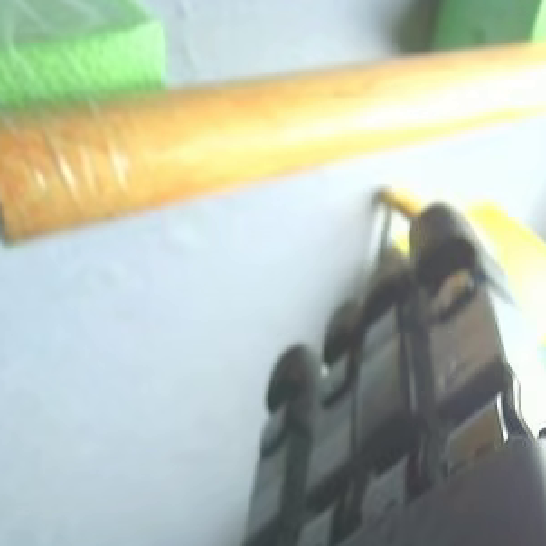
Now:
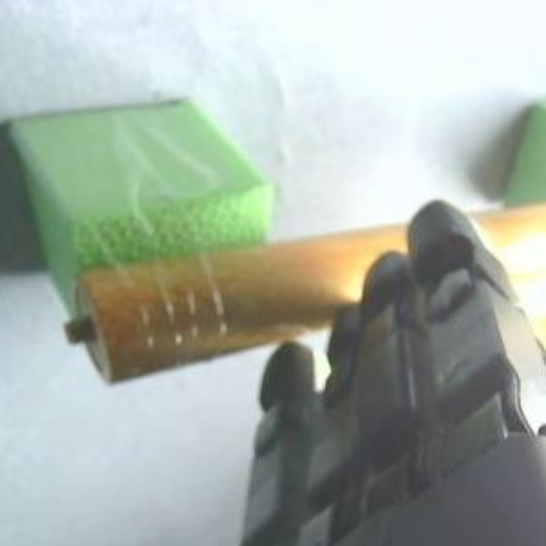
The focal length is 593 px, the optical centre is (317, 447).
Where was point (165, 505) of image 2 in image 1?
[110, 411]
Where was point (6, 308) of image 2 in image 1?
out of view
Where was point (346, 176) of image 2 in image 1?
[258, 34]
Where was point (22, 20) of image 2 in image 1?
out of view
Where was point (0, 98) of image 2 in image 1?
out of view
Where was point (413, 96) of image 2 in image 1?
out of view
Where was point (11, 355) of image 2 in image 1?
out of view
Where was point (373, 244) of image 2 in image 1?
[278, 87]
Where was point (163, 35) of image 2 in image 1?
out of view
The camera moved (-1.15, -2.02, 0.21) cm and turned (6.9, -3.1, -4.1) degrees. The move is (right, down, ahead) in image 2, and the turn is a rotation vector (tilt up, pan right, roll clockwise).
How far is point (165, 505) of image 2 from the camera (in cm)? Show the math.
Match in image 1: (110, 411)
Lens distortion: small
With the camera's turn undone = (110, 411) rotated by (-6.9, 3.1, 4.1) degrees = (146, 469)
Shift in y = 469 − 505 = -36 px
Pixels from centre = 469 − 447 = 22 px
Depth = (focal length × move down − pixels from centre × move ahead) ÷ shift = (593 × (-2.02) − 22 × 0.21) ÷ (-36) = (-1197.86 − 4.62) ÷ (-36) = -1202.48 ÷ (-36) = 33.4 cm
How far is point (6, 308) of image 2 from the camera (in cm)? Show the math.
Match in image 1: out of view, so can't triangulate
Estimated depth ≈ 21.9 cm
